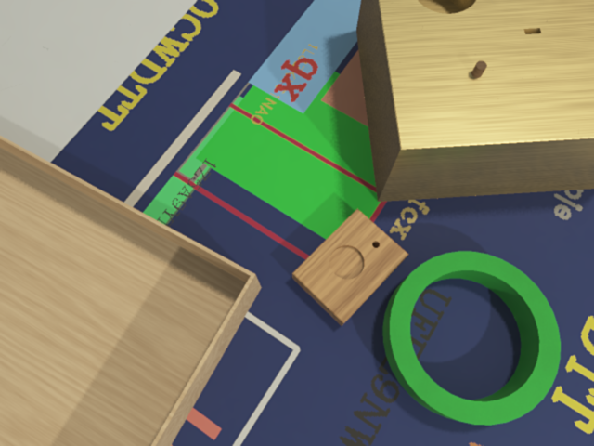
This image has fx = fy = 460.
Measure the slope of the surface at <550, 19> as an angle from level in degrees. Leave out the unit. 0
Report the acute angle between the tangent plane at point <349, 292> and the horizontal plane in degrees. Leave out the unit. 0
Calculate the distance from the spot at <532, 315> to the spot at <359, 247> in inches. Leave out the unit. 4.4
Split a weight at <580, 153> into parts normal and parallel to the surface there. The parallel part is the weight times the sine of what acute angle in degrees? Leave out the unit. 90
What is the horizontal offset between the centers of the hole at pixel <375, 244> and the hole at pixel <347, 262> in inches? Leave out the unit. 0.9
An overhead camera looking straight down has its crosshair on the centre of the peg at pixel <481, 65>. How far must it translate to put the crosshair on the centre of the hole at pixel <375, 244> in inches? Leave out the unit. 3.9
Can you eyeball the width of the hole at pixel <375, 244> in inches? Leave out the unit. 0.2
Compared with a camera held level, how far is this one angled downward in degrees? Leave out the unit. 71
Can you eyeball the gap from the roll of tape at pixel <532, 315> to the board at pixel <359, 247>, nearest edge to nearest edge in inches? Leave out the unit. 0.3
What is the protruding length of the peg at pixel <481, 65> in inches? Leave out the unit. 0.3
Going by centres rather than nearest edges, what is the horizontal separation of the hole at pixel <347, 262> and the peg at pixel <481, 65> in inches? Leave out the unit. 4.7
